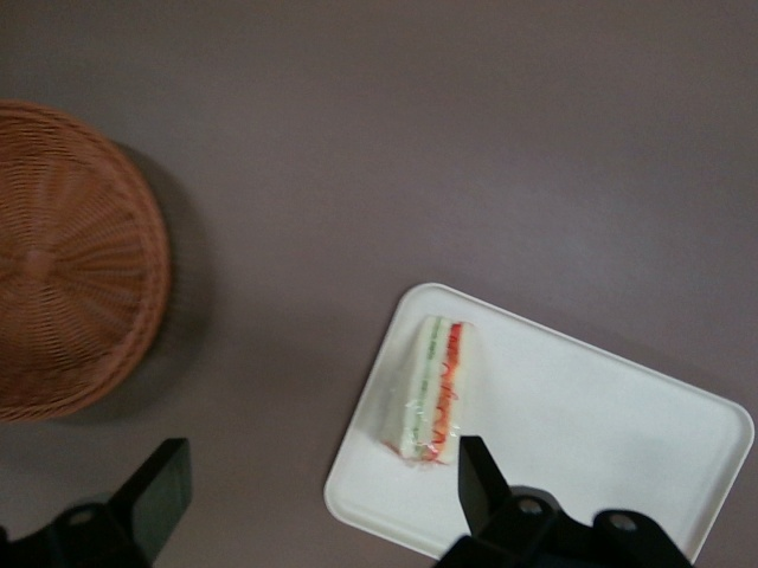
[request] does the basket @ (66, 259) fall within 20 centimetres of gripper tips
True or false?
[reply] False.
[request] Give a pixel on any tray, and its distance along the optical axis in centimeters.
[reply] (592, 415), 46 centimetres
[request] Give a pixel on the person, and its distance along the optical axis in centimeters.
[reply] Not in view.
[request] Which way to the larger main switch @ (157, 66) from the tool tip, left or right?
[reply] Not in frame.
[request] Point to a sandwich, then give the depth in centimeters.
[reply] (431, 388), 46 centimetres
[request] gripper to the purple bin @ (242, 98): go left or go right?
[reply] Not found.
